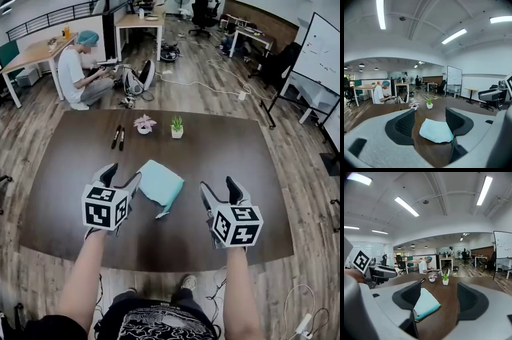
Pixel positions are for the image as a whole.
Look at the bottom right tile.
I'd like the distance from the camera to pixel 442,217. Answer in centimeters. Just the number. 262
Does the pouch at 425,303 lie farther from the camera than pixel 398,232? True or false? False.
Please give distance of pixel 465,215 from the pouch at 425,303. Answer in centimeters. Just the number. 374
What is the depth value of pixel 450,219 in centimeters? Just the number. 244
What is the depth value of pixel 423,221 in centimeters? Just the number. 322
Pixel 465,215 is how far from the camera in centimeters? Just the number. 202
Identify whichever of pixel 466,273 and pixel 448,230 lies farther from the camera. pixel 448,230
